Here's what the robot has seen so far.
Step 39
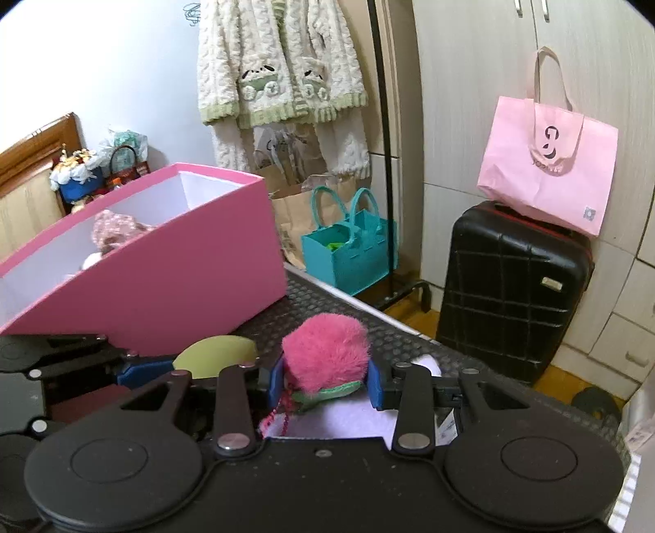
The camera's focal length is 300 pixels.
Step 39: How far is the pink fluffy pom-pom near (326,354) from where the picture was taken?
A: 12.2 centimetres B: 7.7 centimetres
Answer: A
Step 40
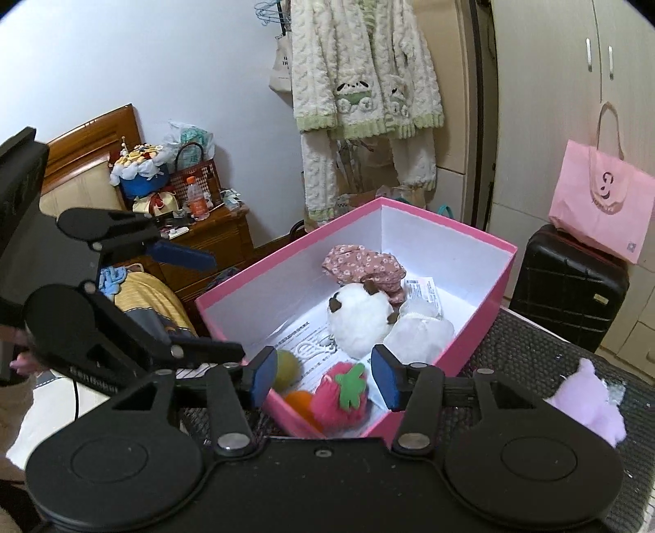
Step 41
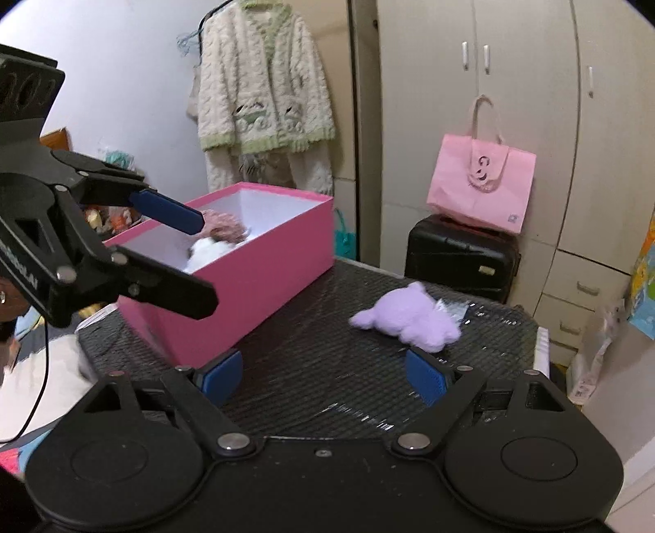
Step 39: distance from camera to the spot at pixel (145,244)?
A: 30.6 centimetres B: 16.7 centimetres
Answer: B
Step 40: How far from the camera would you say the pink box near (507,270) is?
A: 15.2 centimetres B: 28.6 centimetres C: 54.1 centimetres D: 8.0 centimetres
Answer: B
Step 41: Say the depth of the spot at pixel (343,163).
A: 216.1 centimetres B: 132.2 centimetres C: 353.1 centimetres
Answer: B
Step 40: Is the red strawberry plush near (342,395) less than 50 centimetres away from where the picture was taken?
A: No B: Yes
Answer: B
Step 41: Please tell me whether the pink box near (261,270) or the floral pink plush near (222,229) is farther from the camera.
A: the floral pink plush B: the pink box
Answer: A
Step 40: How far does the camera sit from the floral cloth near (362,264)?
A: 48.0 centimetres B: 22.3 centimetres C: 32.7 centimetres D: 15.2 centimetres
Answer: C
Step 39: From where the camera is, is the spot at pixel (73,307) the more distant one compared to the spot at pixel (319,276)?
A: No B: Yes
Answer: A
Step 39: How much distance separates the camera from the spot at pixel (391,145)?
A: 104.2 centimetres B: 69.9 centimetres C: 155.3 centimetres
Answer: A
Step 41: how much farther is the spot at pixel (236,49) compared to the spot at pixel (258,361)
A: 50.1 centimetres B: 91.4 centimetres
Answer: A
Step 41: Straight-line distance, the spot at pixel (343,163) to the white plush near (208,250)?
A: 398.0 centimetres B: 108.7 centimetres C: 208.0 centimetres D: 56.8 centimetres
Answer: B
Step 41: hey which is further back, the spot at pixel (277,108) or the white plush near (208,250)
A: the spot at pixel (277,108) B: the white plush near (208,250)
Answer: A
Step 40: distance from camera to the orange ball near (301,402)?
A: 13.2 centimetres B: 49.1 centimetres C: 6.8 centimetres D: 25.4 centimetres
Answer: D
